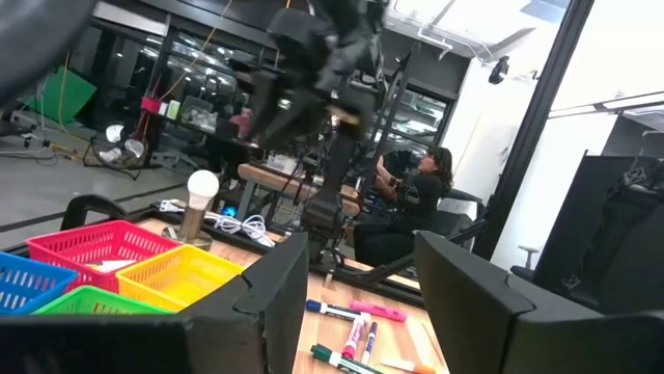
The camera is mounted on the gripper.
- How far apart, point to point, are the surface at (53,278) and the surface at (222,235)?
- 0.40 metres
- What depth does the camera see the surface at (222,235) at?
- 0.75 metres
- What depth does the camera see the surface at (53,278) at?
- 0.35 metres
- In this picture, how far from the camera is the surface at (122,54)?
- 4.06 metres
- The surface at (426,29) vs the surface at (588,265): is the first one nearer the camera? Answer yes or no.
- no
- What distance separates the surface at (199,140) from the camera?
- 4.24 metres
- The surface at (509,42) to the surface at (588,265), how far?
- 3.82 metres
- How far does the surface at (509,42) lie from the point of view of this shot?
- 3.79 metres
